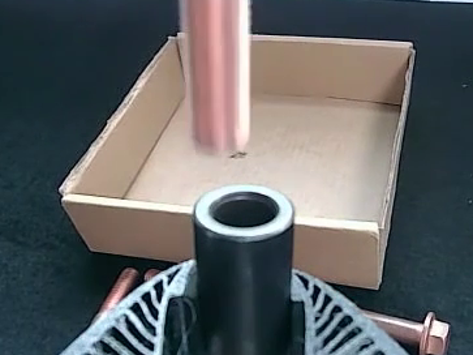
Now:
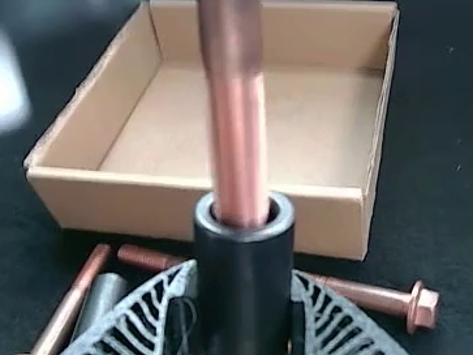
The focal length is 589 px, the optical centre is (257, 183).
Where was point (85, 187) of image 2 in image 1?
[115, 214]
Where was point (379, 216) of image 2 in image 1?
[394, 247]
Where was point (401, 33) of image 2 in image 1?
[417, 69]
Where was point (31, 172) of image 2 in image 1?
[66, 199]
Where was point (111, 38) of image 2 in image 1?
[141, 70]
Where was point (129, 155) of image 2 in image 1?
[155, 184]
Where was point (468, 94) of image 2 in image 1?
out of view
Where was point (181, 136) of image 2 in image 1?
[204, 165]
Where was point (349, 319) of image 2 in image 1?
on the gripper
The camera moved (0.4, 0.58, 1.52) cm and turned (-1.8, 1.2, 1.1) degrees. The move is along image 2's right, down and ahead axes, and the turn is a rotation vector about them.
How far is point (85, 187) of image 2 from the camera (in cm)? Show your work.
In image 1: (115, 214)
Lens distortion: small
Without the rotation = (115, 214) rotated by (1.8, -1.2, -1.1) degrees = (103, 198)
Disparity in x = 103 - 85 = 18 px
Pixels from centre = 103 - 257 = -154 px
Depth = (focal length * move right - pixels from centre * move ahead) / disparity = (589 * 0.4 - (-154) * 1.52) / 18 = (235.6 - (-234.08)) / 18 = 469.68 / 18 = 26.1 cm
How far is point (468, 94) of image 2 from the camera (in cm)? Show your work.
In image 1: out of view, so can't triangulate
Depth by eye ~ 35.2 cm
